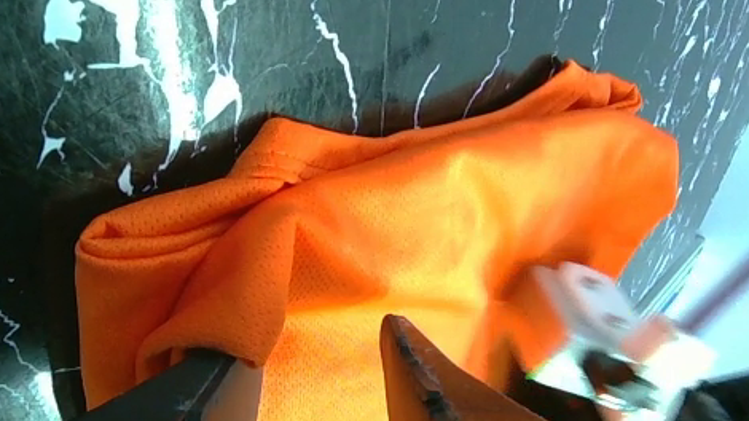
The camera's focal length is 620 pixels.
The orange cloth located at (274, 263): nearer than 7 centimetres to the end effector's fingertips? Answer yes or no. Yes.
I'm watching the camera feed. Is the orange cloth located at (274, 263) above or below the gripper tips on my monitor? Above.
